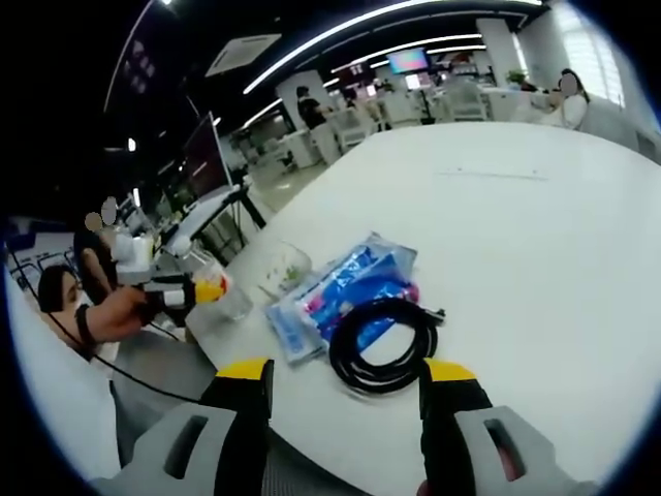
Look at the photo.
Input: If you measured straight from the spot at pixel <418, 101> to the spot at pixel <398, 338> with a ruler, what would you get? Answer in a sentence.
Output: The distance is about 163.9 inches.
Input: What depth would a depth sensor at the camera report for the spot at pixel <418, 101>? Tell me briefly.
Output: Close to 116.7 inches.
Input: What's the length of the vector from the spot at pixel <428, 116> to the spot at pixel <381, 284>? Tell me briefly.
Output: Looks like 145.3 inches.
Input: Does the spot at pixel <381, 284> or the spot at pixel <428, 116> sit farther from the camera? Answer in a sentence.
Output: The farther one is the spot at pixel <428, 116>.
